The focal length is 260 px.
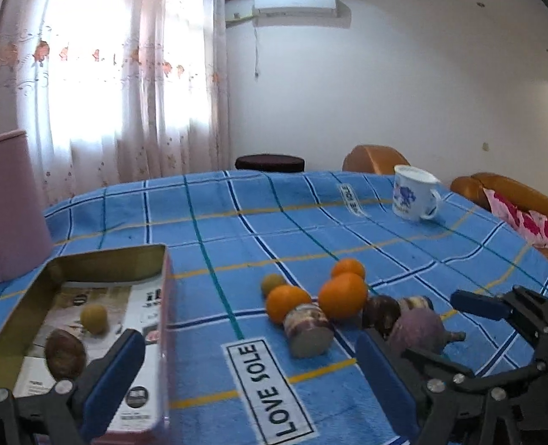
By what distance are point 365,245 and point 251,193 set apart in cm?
21.9

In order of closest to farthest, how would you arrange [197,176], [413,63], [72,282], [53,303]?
[53,303], [72,282], [197,176], [413,63]

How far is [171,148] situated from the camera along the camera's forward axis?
164.3cm

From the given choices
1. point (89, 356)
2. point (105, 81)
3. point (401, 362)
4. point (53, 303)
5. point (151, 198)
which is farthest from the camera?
point (105, 81)

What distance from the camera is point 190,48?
1.637m

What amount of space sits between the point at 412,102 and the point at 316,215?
8.178 feet

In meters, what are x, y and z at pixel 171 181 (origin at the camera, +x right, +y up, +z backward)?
(-0.187, 0.080, -0.449)

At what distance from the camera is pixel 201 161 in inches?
82.71

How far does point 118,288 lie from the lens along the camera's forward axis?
237 millimetres

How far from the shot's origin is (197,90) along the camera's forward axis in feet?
6.234

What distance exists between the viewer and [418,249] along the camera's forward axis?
1.168 ft

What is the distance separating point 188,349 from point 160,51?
1756 mm

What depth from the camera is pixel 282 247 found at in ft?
1.125

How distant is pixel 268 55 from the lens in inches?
88.07

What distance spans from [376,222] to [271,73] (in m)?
2.389

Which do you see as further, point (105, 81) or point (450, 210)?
point (105, 81)

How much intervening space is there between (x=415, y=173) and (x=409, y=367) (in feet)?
1.686

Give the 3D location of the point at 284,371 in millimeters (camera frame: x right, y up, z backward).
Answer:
(10, -107, -166)

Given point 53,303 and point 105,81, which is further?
point 105,81

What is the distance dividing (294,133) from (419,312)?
2.520m

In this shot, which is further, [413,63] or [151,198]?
[413,63]

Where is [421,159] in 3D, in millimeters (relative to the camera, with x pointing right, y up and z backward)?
(1543, 702, -2338)

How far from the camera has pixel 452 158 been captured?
7.438 feet
